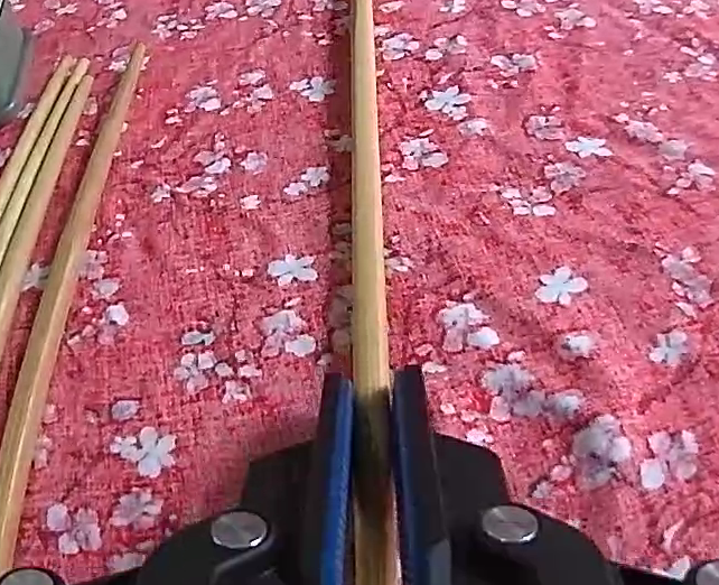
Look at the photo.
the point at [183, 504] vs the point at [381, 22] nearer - the point at [183, 504]
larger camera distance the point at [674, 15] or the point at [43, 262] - the point at [674, 15]
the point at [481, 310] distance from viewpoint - 14 cm
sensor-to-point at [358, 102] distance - 18 cm
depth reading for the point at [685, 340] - 13 cm
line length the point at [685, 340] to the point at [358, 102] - 10 cm
